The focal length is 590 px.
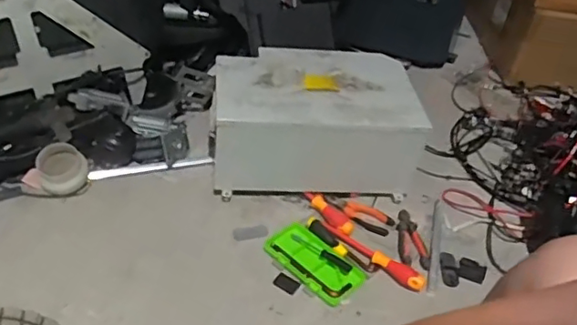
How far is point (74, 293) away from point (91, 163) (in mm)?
343

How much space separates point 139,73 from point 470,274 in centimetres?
83.8

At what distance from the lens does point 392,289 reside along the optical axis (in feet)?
3.641

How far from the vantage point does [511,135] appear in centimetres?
148.2

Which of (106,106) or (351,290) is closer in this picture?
(351,290)

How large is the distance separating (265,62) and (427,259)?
54.1 cm

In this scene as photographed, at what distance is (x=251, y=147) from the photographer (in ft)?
3.836

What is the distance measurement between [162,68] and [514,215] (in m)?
0.900

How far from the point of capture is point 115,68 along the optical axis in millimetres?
1319

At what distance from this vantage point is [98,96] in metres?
1.279

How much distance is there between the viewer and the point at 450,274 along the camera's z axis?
3.779ft

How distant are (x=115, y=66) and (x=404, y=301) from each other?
0.805m

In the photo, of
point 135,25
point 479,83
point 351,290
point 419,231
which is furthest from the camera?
point 479,83

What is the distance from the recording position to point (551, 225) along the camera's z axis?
123.8cm

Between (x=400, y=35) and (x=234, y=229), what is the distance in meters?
0.890

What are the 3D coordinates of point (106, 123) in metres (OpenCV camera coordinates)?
(-0.383, -0.082, 1.223)

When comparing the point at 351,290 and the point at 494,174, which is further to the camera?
the point at 494,174

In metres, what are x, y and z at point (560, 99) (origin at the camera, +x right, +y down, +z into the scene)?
(0.726, -0.168, 1.578)

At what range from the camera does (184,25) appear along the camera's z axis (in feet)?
4.847

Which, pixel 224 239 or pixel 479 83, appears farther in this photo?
pixel 479 83

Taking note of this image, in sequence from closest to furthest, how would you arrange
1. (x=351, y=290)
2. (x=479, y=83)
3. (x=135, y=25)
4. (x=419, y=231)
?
(x=351, y=290) → (x=419, y=231) → (x=135, y=25) → (x=479, y=83)

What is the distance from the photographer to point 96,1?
1289 mm

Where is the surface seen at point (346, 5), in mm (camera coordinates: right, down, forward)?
(165, -444, 1659)
